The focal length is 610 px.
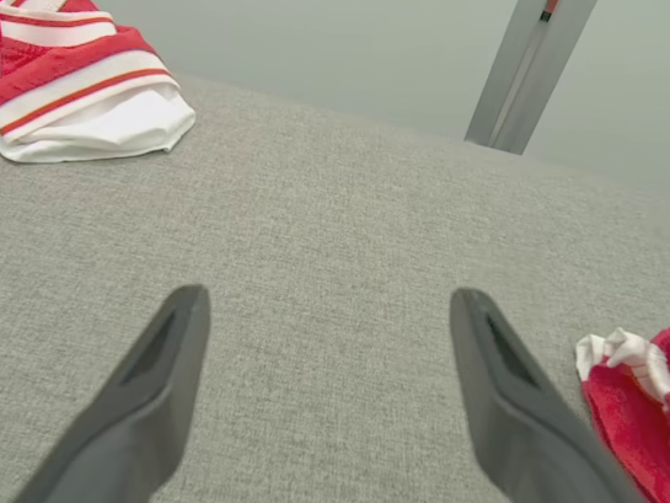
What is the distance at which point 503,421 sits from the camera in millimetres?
80

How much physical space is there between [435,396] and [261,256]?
0.324 feet

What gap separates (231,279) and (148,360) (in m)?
0.173

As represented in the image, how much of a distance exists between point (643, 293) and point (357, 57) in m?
0.496

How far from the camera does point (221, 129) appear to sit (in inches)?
14.41

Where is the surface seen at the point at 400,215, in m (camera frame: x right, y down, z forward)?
(0.035, -0.019, 0.325)

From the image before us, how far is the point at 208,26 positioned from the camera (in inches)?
27.93

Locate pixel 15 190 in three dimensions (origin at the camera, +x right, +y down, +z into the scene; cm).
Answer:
(-14.9, -2.9, 27.4)

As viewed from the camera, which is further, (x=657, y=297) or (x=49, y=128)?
(x=657, y=297)

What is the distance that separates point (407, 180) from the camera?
364 millimetres

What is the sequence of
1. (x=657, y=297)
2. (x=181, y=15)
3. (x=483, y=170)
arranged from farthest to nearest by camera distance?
(x=181, y=15), (x=483, y=170), (x=657, y=297)

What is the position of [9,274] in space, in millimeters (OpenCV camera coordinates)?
(-129, 9, 232)

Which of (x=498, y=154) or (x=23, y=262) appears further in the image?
(x=498, y=154)

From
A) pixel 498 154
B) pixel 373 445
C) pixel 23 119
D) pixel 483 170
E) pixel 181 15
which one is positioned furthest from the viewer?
pixel 181 15

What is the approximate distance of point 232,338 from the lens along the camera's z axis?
0.754 ft

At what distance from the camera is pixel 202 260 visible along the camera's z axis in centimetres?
26.1

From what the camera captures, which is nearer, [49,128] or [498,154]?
[49,128]

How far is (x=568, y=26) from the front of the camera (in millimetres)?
685

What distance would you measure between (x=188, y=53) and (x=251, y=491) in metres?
0.647

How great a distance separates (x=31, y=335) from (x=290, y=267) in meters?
0.110

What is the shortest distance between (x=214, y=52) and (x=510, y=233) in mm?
515

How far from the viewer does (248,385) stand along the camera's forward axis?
8.47 inches

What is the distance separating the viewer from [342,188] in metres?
0.336
